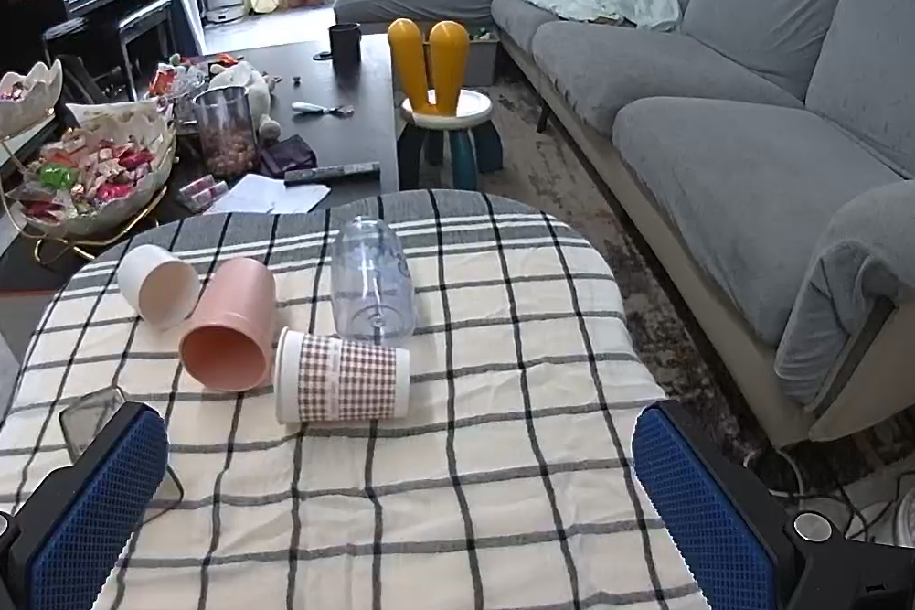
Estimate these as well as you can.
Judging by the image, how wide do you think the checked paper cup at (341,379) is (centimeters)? roughly 6.1 centimetres
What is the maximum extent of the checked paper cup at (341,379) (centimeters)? roughly 9.5 centimetres
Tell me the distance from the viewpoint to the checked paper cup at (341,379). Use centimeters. roughly 38.0 centimetres
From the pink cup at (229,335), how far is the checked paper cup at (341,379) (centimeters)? roughly 11.6 centimetres
